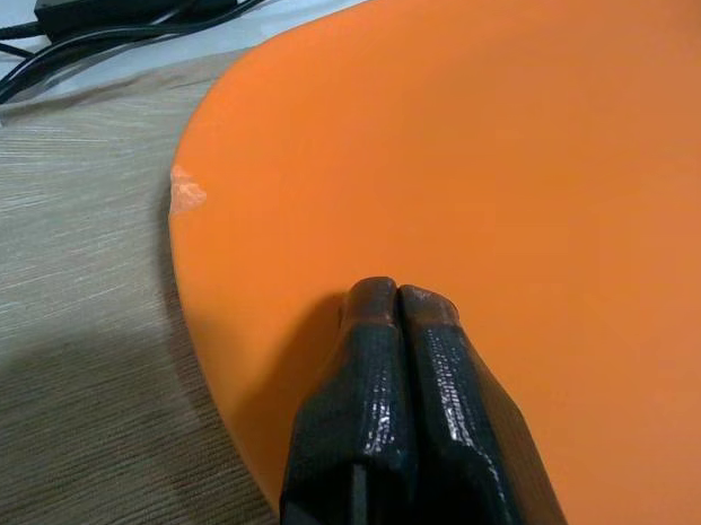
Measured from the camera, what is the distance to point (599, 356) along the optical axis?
9.6 centimetres

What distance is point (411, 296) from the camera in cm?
8.6

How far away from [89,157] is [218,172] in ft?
0.218

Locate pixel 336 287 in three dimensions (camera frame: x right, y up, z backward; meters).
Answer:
(-0.003, -0.006, -0.109)

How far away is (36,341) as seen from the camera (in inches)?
4.39

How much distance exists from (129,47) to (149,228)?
21.1 cm

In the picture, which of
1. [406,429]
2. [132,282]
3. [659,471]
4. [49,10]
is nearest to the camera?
[406,429]

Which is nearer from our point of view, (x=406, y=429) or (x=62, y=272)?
(x=406, y=429)

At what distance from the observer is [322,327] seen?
10.2 cm

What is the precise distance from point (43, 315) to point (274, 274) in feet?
0.199

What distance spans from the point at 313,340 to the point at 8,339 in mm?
76

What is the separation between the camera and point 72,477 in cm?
9.0

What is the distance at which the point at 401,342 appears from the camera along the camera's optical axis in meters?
0.073

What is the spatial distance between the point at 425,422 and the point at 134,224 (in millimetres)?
110

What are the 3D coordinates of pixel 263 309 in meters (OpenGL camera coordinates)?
(-0.019, -0.011, -0.104)

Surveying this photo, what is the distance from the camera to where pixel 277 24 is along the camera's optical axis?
11.33 inches

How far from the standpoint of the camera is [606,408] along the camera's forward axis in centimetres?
8.9

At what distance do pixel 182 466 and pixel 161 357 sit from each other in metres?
0.027

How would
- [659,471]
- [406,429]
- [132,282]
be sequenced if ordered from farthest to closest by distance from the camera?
[132,282]
[659,471]
[406,429]

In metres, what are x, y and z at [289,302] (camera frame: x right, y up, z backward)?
(-0.014, -0.009, -0.105)

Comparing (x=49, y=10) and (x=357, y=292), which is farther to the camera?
(x=49, y=10)

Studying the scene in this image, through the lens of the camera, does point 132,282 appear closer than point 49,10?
Yes

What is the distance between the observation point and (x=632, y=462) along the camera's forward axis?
8.3 cm
